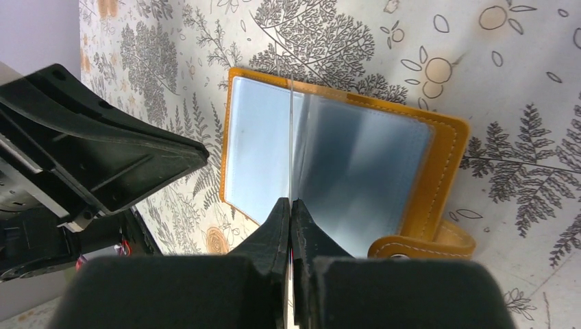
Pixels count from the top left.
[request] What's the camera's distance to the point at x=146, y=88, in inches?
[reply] Around 13.0in
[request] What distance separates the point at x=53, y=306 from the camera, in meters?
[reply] Around 1.874m
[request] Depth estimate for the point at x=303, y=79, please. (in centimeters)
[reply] Around 17.2cm
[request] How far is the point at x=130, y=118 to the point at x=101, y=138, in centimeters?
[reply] Around 2.7cm
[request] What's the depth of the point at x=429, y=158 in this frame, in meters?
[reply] Around 0.121m
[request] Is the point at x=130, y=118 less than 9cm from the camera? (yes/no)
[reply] No
